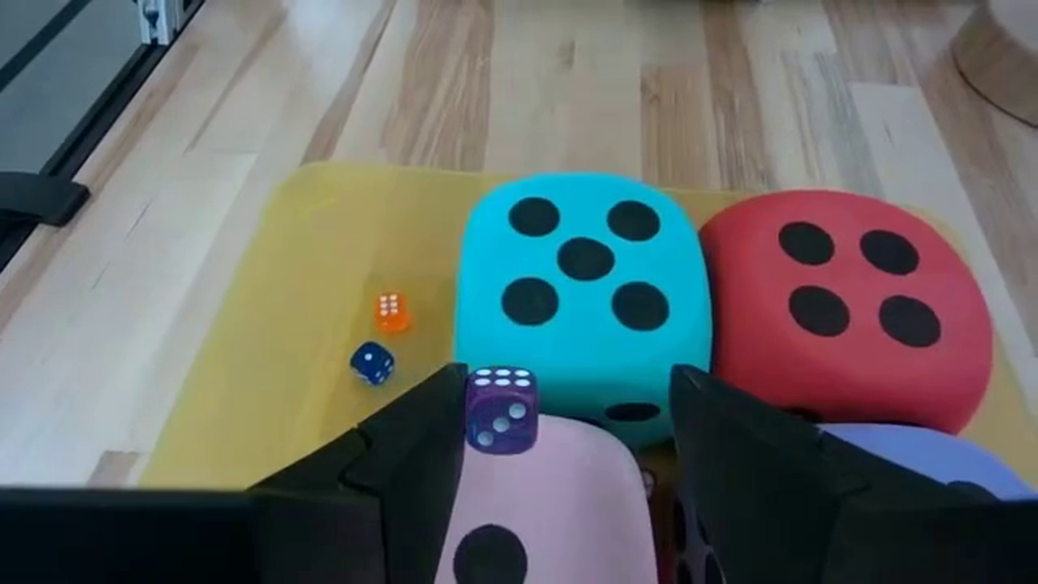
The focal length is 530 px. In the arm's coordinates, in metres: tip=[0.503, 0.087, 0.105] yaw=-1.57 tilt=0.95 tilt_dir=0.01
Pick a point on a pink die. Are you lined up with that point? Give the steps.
Pink die: pixel (536, 511)
Going straight down, the gripper lands at: (563, 436)
Offset right in the picture ≈ -0.008 m
Offset up in the picture ≈ -0.018 m
Picture right, in the arm's axes = (cos(yaw), sin(yaw)) = (cos(-1.57), sin(-1.57)) = (0.001, -1.000)
Picture up, in the arm's axes = (-sin(yaw), cos(yaw)) = (1.000, 0.001)
Move = offset right × picture right + offset up × picture up = -0.008 × (0.001, -1.000) + (-0.018) × (1.000, 0.001) = (-0.018, 0.008) m
Target = tip + move = (0.503, 0.087) + (-0.018, 0.008) = (0.485, 0.095) m
Length of the move = √((-0.018)² + 0.008²) = 0.01970 m
Lined up (within 0.02 m)? 0.01970 < 0.02, so yes
